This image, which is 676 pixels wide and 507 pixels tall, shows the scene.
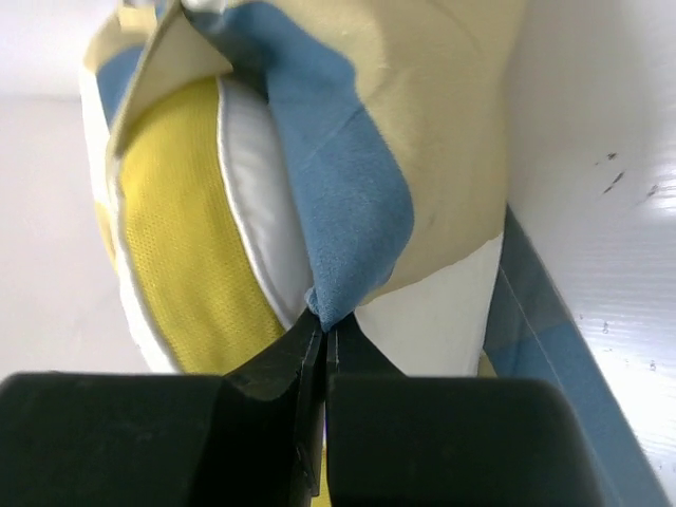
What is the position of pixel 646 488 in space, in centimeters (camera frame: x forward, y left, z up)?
(18.8, -13.7, -10.9)

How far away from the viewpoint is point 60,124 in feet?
2.39

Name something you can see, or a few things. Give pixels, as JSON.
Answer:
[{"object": "pillow", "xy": [180, 232]}]

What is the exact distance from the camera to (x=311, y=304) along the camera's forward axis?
122 mm

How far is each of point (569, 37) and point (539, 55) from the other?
14 mm

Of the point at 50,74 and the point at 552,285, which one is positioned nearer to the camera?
the point at 552,285

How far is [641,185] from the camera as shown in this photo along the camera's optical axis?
17.0cm

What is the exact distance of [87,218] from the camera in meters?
0.75

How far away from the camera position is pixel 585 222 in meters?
0.19

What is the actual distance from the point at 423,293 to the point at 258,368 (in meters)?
0.13

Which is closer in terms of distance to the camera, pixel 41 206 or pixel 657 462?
pixel 657 462

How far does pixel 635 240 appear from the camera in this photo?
17.5 centimetres

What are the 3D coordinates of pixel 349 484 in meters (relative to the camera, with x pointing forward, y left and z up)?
(0.029, 0.000, -0.016)

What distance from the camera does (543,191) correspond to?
0.20 meters

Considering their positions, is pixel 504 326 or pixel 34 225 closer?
pixel 504 326

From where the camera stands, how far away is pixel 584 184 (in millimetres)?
187

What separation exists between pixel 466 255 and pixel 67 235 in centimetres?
75.9

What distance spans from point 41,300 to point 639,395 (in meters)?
0.83
